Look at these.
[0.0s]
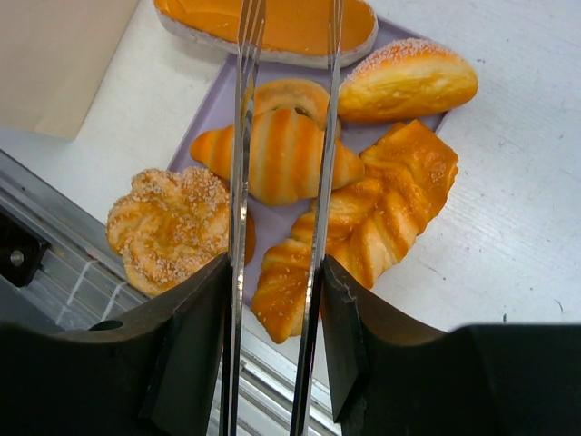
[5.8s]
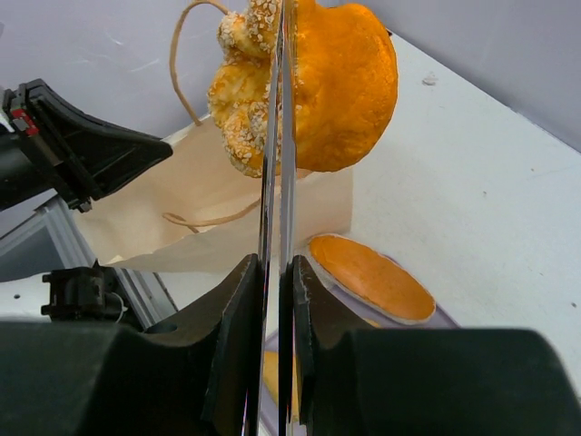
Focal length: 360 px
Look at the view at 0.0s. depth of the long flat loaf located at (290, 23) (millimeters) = 312
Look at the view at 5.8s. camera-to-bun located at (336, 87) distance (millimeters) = 200
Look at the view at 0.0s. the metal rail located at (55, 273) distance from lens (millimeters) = 439
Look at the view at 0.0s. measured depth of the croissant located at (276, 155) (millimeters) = 274
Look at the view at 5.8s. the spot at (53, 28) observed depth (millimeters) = 534
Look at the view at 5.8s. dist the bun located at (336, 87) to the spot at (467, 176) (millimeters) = 502
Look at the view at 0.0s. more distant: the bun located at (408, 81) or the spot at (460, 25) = spot at (460, 25)
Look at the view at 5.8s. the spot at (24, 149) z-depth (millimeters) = 266
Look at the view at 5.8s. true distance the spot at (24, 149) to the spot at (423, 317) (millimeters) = 493
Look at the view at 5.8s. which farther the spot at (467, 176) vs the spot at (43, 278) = spot at (467, 176)
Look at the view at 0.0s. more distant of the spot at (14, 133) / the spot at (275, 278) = spot at (14, 133)
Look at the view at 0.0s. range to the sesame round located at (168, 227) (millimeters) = 327
